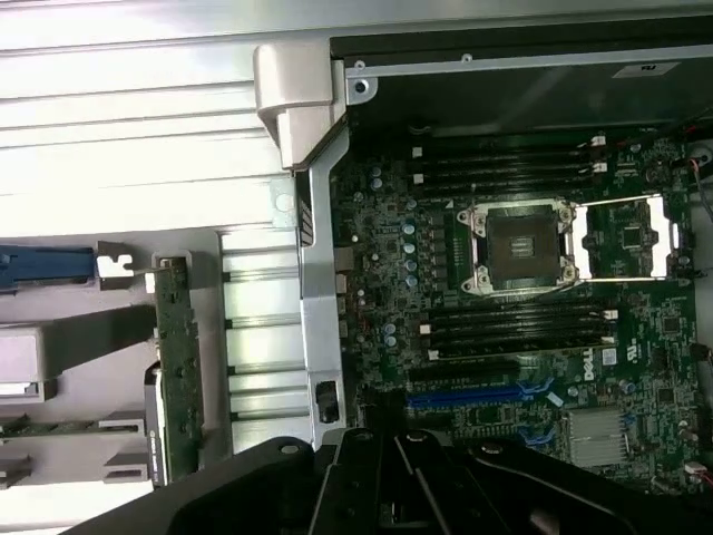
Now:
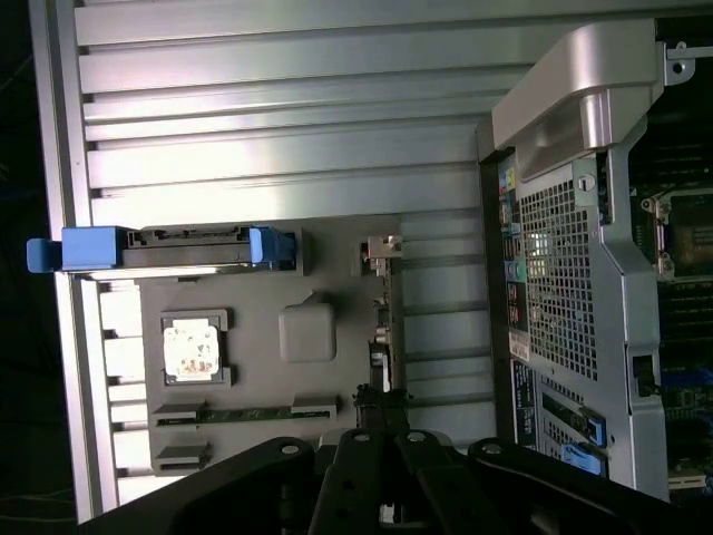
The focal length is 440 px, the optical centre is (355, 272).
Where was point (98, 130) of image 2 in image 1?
out of view
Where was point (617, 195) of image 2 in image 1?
[319, 215]
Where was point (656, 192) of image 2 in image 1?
[473, 204]
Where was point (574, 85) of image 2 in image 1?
[260, 105]
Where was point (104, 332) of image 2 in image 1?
out of view
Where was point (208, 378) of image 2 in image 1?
[22, 391]
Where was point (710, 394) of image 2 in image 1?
[531, 409]
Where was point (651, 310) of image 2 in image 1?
[330, 335]
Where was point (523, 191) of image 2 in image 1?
hidden
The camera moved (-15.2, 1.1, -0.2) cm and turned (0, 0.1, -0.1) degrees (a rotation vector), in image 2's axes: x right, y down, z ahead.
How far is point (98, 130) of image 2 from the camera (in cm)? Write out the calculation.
Same point in image 1: out of view, so can't triangulate
Estimated depth ~ 36.9 cm
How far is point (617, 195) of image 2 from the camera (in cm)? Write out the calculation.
Same point in image 1: (319, 215)
Lens distortion: small
With the camera's turn undone = (319, 215) rotated by (0, -0.1, 0.1) degrees = (318, 215)
Shift in x = 318 - 617 = -299 px
Pixels from centre = 318 - 355 = -37 px
Depth = (focal length * move right - pixels from centre * move ahead) / shift = (440 * (-15.2) - (-37) * (-0.2)) / (-299) = (-6688 - 7.4) / (-299) = -6695.4 / (-299) = 22.4 cm
